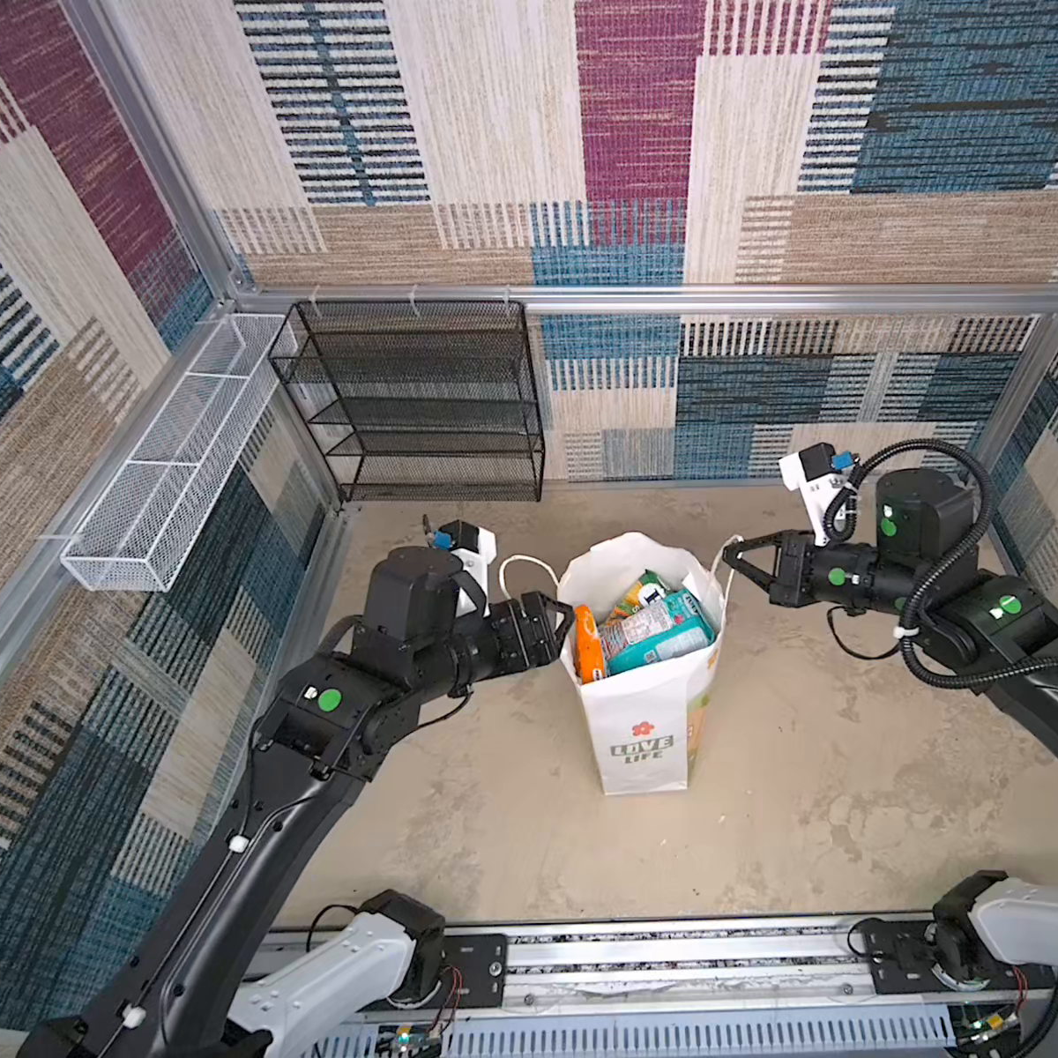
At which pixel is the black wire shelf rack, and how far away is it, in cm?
(405, 400), 112.4 cm
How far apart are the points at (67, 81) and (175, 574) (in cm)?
51.9
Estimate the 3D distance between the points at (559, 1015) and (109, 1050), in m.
0.477
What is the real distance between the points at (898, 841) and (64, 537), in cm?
98.3
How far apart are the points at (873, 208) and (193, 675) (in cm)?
108.8
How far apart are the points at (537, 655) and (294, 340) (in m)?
0.651
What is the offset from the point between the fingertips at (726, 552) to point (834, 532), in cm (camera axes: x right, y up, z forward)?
8.5, 1.8, -8.2
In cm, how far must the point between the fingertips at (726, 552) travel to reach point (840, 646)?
14.5
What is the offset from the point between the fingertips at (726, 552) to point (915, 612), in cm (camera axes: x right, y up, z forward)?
12.2, -4.5, -16.7
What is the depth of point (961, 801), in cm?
87.3
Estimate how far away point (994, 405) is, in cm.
116.8
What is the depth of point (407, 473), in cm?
124.1
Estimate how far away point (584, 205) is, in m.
0.883
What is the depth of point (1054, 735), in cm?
47.6
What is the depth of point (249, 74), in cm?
75.5
